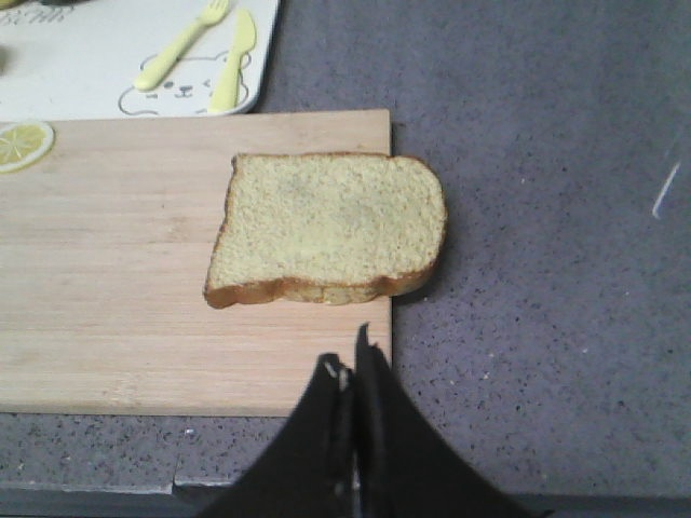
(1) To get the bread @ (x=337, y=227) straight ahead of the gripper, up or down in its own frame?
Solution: Down
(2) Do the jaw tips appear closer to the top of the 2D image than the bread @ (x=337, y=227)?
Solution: No
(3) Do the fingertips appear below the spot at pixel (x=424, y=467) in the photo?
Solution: No
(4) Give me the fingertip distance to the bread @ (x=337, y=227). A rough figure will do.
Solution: About 21 centimetres
